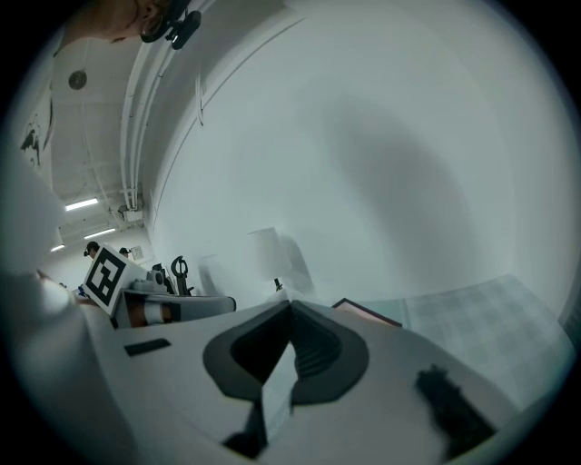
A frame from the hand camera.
Prompt: how far away is pixel x=326, y=294 from pixel x=214, y=272
In m, please. Digits only.
Response: 0.955

Prompt: Is pixel x=350, y=178 in excess of 0.22m from the lens? (Y/N)
Response: Y

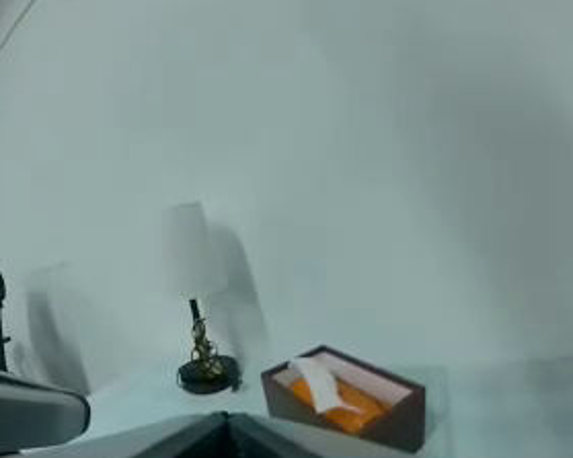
Prompt: how far away is pixel x=370, y=171 from pixel x=72, y=66
In m, please. Digits only.
Response: 0.958

Prompt: Is pixel x=479, y=249 in excess of 0.7m from the lens? (Y/N)
Response: N

